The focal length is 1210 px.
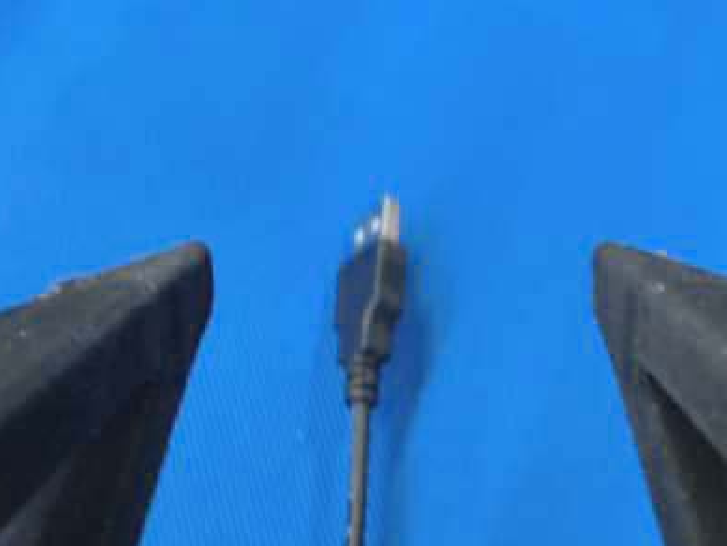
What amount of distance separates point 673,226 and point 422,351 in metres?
0.071

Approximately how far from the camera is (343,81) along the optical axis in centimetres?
29.0

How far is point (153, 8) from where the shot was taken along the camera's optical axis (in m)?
0.295

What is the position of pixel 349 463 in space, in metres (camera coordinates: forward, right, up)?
(0.236, -0.003, -0.037)

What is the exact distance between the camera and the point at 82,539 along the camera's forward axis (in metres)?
0.118

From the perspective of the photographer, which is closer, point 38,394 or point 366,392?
point 38,394

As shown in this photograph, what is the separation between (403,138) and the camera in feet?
0.927

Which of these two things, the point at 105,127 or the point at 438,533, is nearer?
the point at 438,533

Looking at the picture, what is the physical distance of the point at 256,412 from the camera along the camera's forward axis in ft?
0.786

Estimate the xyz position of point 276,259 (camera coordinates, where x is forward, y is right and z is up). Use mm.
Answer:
(260, -18, 3)

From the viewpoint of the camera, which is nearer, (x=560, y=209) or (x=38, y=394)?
(x=38, y=394)

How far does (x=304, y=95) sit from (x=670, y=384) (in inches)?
7.19

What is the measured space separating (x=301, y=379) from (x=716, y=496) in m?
0.133

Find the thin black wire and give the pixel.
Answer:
(368, 317)

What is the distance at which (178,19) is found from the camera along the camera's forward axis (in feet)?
0.966

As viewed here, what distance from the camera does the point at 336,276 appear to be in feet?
0.850

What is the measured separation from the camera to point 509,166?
0.282 meters

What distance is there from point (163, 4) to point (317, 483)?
5.09 inches
